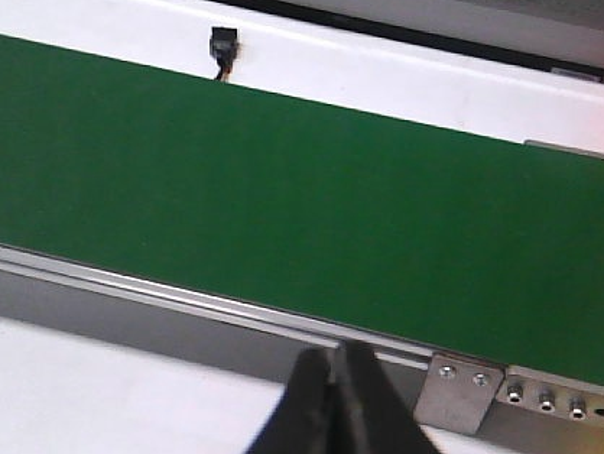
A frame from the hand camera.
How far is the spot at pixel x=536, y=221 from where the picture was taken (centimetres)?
About 37.3 cm.
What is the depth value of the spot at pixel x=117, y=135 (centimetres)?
Maybe 40.2 cm.
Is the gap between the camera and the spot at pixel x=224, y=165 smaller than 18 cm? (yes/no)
no
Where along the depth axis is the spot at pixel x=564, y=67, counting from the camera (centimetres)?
I'd say 56.2 cm.
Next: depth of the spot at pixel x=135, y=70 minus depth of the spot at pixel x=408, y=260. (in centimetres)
The spot at pixel x=135, y=70 is farther by 8.2 cm.
